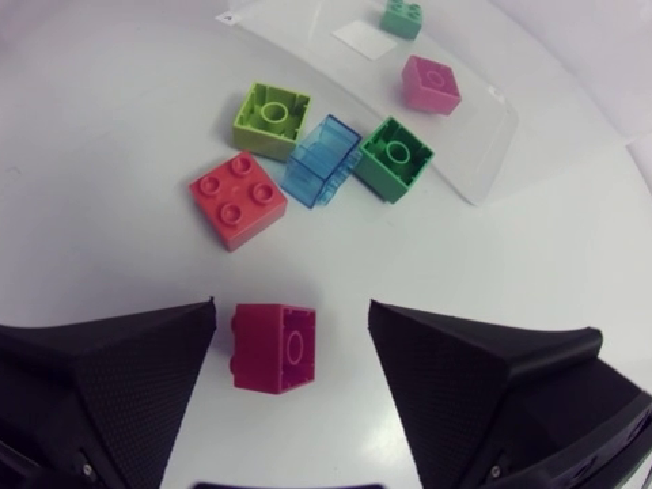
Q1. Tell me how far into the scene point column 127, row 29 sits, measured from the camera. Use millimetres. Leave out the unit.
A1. 158

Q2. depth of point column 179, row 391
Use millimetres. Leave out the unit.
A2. 79

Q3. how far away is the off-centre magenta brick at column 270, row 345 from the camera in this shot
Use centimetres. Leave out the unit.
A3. 10.0

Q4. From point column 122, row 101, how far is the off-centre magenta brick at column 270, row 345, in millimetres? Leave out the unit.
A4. 165

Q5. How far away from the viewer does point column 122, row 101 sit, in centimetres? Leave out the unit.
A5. 14.3

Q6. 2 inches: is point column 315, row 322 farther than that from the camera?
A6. yes

